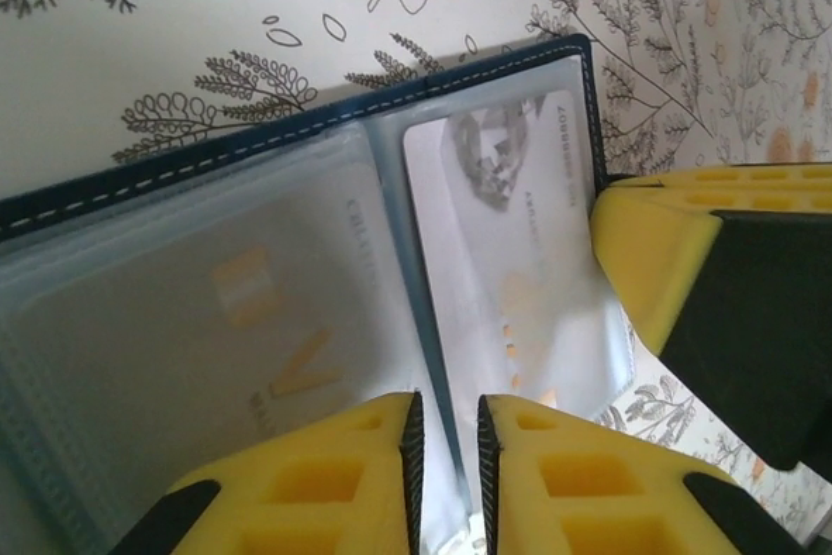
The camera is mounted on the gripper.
1. Please tell me how far I should go up or down in the end effector's frame to center on the card holder located at (197,300).
In the wrist camera image, the vertical offset of the card holder located at (197,300) from the gripper's pointing line is 1.0 inches up.
2. Check: the card holder located at (197,300) lies to the left of the end effector? (Y/N)
Y.
3. Camera distance of the card holder located at (197,300)?
From the viewpoint of this photo, the card holder located at (197,300) is 3.2 inches away.
